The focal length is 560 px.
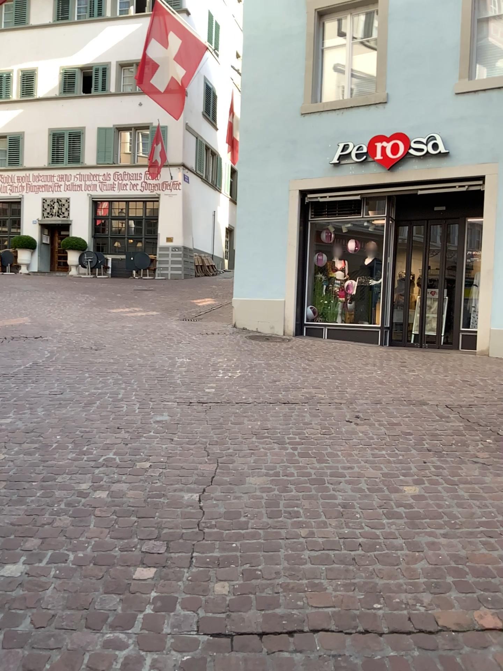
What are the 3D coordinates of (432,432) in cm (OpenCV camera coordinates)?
(134, 74, 416)

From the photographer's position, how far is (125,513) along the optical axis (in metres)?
2.88

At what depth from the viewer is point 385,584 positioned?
2.33 metres

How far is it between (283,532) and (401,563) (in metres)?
0.58

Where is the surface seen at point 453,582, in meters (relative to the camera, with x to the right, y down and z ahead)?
(0.85, 1.05, 2.35)

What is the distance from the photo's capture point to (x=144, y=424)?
13.9 feet

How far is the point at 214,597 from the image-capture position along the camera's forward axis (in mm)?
2242

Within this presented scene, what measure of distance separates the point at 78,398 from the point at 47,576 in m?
2.61

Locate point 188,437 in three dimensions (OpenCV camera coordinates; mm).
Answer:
(-462, 752, 4016)

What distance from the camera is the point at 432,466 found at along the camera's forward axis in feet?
11.6

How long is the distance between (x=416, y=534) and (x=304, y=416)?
190cm

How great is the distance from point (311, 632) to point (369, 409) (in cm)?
285

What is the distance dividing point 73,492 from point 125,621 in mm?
1157

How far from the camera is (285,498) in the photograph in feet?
10.2

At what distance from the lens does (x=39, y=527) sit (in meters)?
2.74

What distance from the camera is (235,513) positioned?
9.59 feet

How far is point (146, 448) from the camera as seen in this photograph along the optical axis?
3781 millimetres
